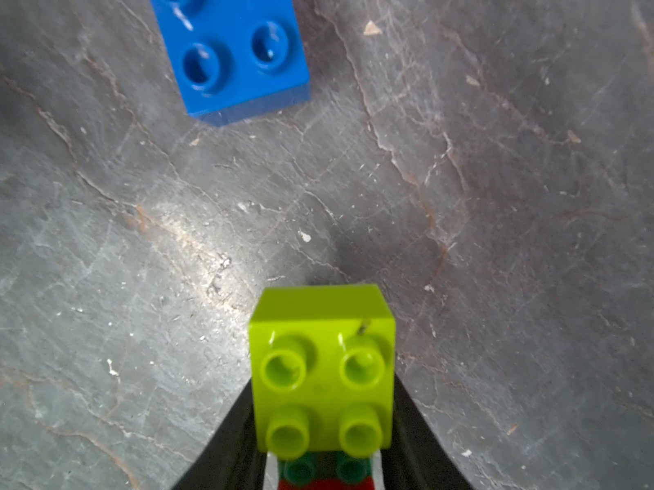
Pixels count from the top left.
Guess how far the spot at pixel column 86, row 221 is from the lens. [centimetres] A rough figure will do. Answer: About 11 cm
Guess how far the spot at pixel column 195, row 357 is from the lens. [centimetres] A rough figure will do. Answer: About 12 cm
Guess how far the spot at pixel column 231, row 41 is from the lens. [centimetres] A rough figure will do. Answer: About 6 cm
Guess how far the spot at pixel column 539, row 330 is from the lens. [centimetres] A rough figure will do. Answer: About 13 cm
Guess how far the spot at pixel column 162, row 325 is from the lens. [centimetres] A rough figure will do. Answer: About 12 cm
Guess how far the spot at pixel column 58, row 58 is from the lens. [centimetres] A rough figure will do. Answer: About 9 cm
